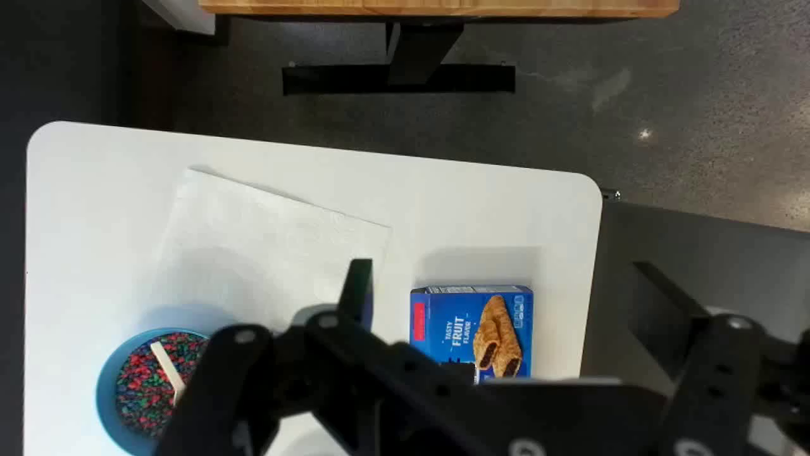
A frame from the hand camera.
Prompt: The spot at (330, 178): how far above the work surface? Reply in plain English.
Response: Relative to the work surface, the height of the spot at (330, 178) is 0mm.

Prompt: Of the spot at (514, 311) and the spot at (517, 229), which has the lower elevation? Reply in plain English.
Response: The one that's lower is the spot at (517, 229).

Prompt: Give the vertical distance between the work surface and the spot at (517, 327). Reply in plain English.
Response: Relative to the work surface, the height of the spot at (517, 327) is 36mm.

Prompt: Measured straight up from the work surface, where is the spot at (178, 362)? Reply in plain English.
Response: The spot at (178, 362) is 34mm above the work surface.

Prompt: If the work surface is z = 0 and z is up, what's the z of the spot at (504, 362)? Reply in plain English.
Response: Measured up from the work surface, the spot at (504, 362) is at 43mm.

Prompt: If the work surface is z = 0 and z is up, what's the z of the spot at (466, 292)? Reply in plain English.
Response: The spot at (466, 292) is 38mm above the work surface.

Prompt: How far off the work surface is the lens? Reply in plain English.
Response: The lens's height over the work surface is 631mm.

